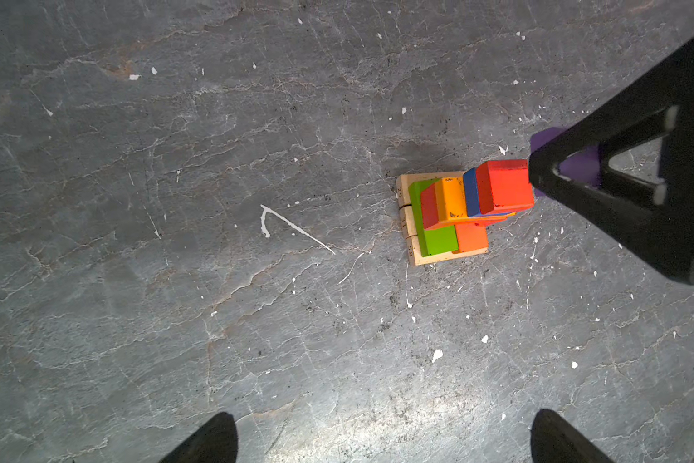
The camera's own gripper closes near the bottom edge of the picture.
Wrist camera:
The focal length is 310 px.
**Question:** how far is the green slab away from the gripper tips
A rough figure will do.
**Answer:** 182 millimeters

